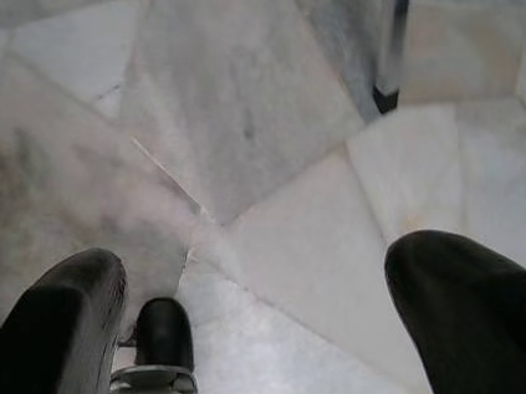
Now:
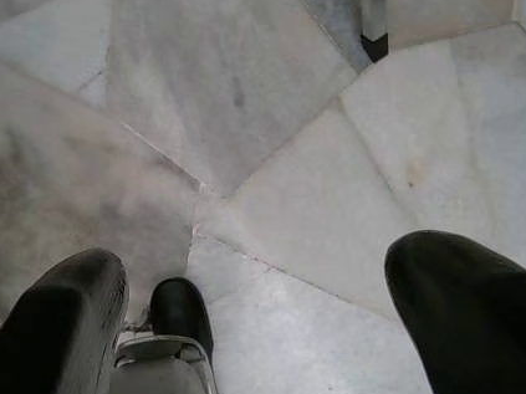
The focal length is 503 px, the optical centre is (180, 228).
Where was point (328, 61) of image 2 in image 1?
[339, 107]
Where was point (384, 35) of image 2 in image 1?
[395, 90]
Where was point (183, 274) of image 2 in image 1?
[173, 294]
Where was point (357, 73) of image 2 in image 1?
[365, 123]
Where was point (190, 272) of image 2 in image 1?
[180, 294]
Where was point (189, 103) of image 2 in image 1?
[200, 129]
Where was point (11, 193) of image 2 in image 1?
[13, 192]
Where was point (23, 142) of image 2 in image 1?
[31, 143]
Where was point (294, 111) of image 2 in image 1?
[300, 150]
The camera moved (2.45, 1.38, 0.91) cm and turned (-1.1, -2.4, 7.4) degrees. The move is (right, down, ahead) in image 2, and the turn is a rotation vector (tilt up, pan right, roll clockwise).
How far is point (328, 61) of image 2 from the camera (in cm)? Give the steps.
In image 1: (339, 107)
Lens distortion: small
Corrected for the turn = (339, 107) rotated by (1.1, 2.4, -7.4) degrees = (345, 74)
Parallax in x = 345 − 328 = 17 px
Pixels from centre = 345 − 180 = 165 px
Depth = (focal length × move right − pixels from centre × move ahead) ÷ parallax = (503 × 2.45 − 165 × 0.91) ÷ 17 = (1232.35 − 150.15) ÷ 17 = 1082.2 ÷ 17 = 63.7 cm
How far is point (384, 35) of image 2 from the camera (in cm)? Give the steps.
In image 1: (395, 90)
Lens distortion: small
Corrected for the turn = (395, 90) rotated by (1.1, 2.4, -7.4) degrees = (401, 48)
Parallax in x = 401 − 384 = 17 px
Pixels from centre = 401 − 180 = 221 px
Depth = (focal length × move right − pixels from centre × move ahead) ÷ parallax = (503 × 2.45 − 221 × 0.91) ÷ 17 = (1232.35 − 201.11) ÷ 17 = 1031.24 ÷ 17 = 60.7 cm
